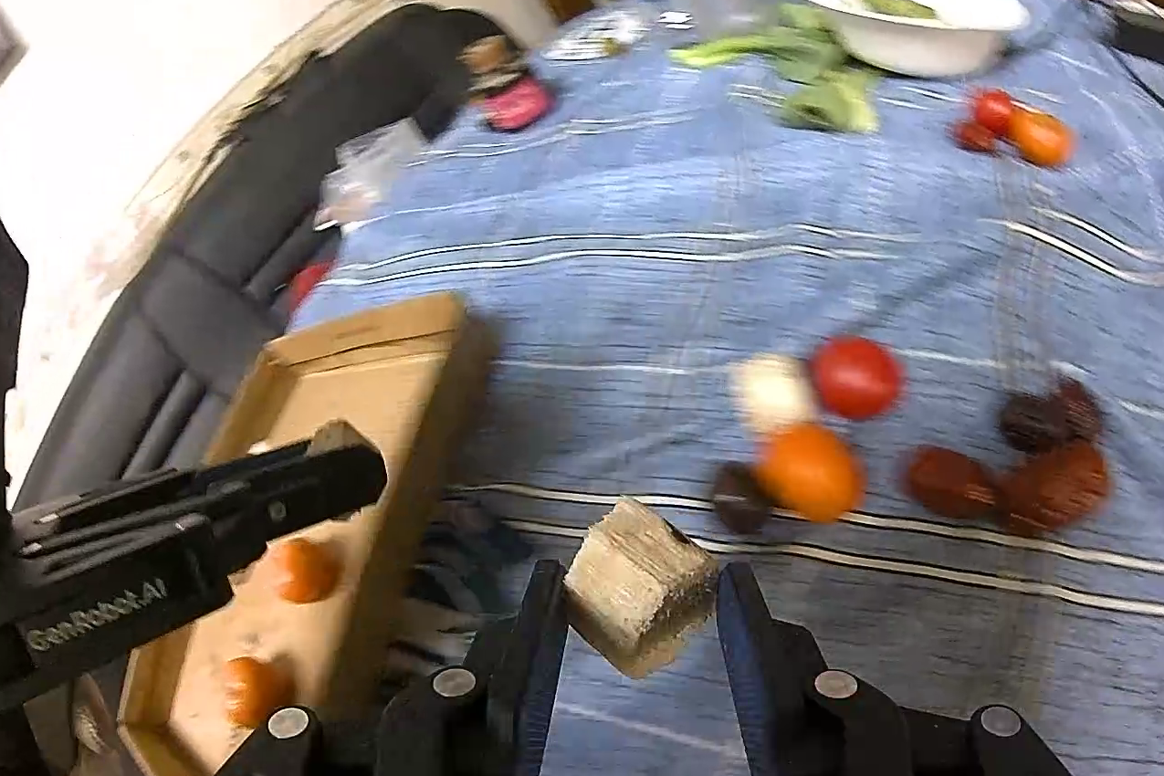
### 2 inches: is the tan cut chunk near (640, 600) wider than that?
No.

### Which is more close to camera, the dark sofa near (217, 238) or the tomato near (855, 374)?
The tomato.

### Now find how far the tan cut chunk near (640, 600) is from the tomato near (855, 374).
4.6 inches.

### Tell me how far into the scene the tan cut chunk near (640, 600) sits, measured from the camera.
4.1 inches.

